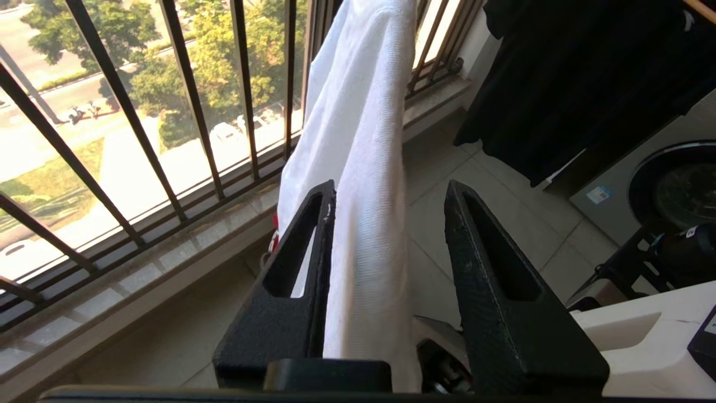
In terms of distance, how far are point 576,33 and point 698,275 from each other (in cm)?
52.0

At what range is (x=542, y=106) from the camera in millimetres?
844

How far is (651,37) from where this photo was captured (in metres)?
0.646

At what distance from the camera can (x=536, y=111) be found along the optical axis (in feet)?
2.817

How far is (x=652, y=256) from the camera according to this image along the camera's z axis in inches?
17.60

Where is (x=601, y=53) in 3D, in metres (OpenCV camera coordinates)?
(0.481, -0.303, 0.709)

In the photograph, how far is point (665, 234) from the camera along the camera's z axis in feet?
1.510

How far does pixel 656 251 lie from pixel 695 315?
22.4cm

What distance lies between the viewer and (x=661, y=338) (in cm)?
26.6

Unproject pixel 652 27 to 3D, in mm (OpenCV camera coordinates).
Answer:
(521, -317, 635)

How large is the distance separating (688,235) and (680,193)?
54.2 centimetres

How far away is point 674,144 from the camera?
0.803 m

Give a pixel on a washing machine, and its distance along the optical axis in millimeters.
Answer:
(671, 191), 843 millimeters

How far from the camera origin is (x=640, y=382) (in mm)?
255
